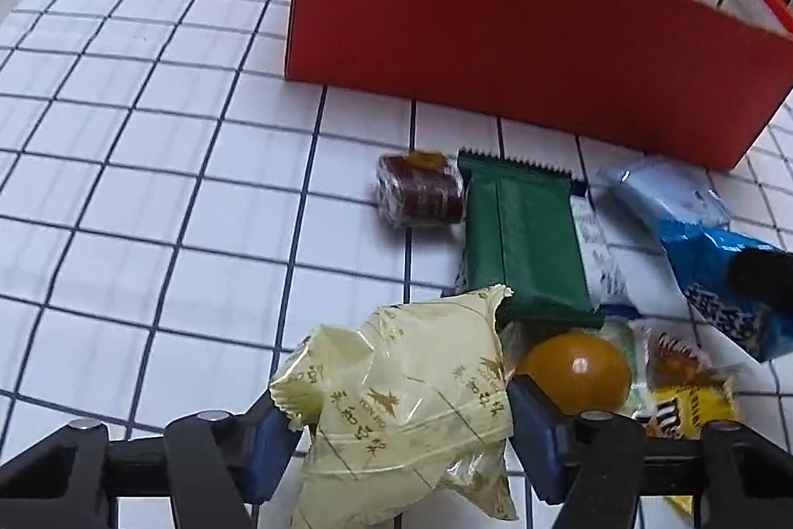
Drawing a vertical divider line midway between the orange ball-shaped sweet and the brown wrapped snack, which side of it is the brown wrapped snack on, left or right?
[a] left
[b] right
a
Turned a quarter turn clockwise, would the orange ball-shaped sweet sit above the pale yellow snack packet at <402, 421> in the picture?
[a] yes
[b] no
b
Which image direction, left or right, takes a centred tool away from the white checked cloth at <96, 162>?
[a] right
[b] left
a
